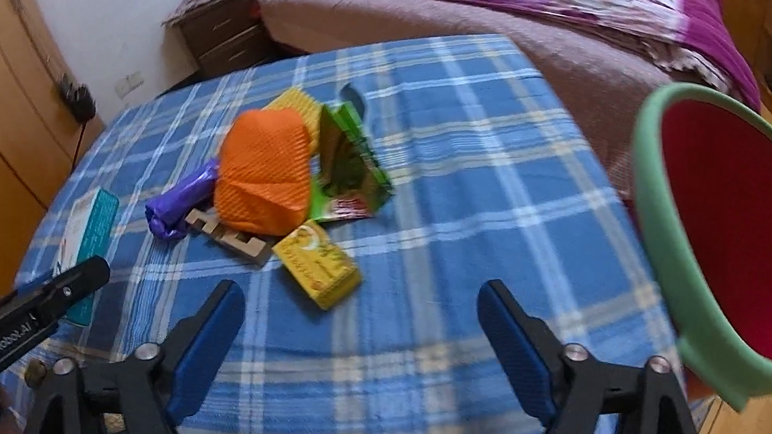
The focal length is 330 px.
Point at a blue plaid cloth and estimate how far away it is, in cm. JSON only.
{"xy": [379, 408], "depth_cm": 12.0}
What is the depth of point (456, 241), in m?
0.169
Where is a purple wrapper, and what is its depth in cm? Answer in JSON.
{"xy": [168, 209], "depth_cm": 20.2}
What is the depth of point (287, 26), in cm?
134.3
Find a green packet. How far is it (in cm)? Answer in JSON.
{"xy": [349, 187], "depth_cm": 20.3}
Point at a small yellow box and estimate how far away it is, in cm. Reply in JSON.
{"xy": [328, 276], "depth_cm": 15.3}
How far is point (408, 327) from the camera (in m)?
0.143
